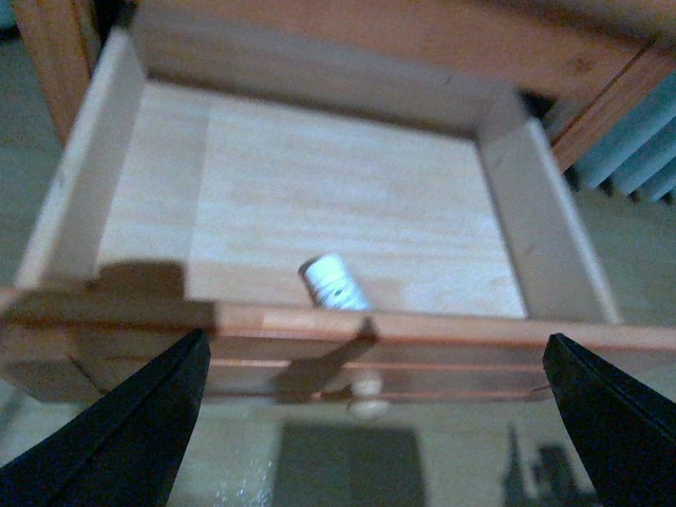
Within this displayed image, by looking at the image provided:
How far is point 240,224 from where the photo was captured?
0.356 m

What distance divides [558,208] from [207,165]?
311mm

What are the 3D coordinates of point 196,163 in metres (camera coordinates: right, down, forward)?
(-0.125, -0.086, 0.374)

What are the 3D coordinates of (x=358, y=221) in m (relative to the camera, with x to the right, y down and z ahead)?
(0.019, -0.035, 0.391)

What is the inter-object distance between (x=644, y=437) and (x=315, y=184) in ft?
1.152

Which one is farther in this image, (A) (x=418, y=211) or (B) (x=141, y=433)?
(A) (x=418, y=211)

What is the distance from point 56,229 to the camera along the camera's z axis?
239 millimetres

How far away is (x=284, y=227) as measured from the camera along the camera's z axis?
14.44 inches

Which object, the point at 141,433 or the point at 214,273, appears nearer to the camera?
the point at 141,433

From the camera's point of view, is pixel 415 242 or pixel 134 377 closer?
pixel 134 377

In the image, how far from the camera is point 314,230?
373 mm

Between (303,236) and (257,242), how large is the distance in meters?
0.041

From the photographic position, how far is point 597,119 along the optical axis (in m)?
0.376

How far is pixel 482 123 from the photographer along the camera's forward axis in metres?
0.465

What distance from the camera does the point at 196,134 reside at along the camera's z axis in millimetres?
388

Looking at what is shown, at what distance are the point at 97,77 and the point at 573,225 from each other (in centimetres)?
39.1

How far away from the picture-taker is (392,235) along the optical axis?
0.393 meters

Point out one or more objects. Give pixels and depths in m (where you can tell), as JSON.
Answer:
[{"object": "drawer", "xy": [318, 190], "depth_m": 0.397}, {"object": "medicine bottle", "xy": [336, 283]}]
